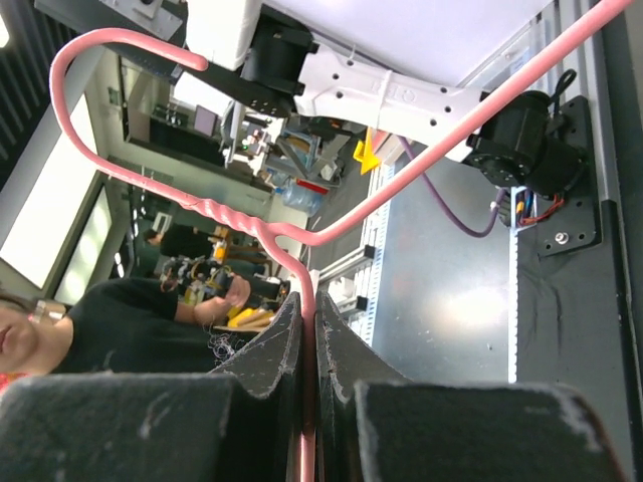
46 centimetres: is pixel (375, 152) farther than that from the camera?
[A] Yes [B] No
A
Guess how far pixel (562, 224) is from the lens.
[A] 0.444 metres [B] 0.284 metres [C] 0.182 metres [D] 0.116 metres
A
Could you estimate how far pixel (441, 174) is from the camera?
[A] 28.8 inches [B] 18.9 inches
A
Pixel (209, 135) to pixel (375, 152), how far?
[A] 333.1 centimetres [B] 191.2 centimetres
A
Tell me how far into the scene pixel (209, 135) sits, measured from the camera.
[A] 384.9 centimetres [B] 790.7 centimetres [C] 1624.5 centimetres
A
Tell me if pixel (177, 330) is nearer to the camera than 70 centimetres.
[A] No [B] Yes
A
